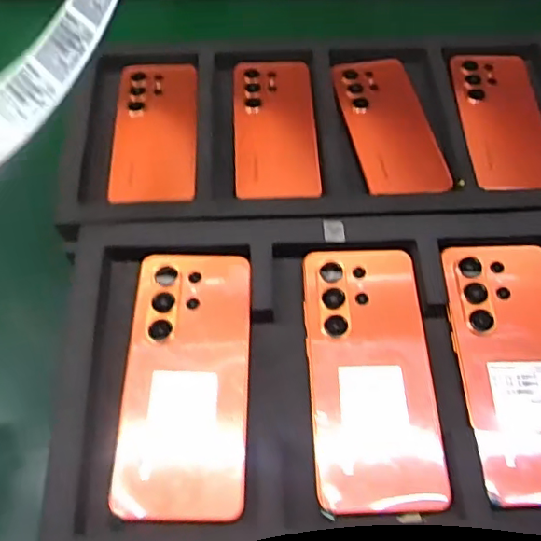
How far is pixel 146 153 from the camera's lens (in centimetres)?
52.1

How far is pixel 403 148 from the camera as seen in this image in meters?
0.522

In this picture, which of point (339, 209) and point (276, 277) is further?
point (339, 209)

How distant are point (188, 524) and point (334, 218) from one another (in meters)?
0.221

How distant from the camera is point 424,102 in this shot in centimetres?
54.7

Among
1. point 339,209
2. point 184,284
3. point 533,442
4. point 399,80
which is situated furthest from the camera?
point 399,80

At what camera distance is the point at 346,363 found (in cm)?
36.4

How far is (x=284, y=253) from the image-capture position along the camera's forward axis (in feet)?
1.316

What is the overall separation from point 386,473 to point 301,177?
275mm

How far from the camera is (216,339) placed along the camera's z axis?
0.372 meters

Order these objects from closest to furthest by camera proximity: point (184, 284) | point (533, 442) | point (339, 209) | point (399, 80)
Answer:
point (533, 442) → point (184, 284) → point (339, 209) → point (399, 80)

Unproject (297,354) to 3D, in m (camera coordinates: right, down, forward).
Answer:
(0.018, 0.056, 0.369)

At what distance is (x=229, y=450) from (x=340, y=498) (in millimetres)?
71

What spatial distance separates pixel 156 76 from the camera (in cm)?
56.9

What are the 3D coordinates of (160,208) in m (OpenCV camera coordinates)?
(-0.096, -0.055, 0.493)

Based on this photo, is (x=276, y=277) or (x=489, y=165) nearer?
(x=276, y=277)

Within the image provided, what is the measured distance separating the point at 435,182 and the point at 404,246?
134 mm

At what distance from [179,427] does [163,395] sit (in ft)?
0.074

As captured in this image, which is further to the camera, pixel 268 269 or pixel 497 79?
pixel 497 79

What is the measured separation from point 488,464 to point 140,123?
416 millimetres

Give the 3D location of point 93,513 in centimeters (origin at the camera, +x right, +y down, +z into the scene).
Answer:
(-10.1, 13.9, 32.1)

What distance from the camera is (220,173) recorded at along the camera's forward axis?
509 mm

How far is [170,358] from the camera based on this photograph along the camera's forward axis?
36.5 cm
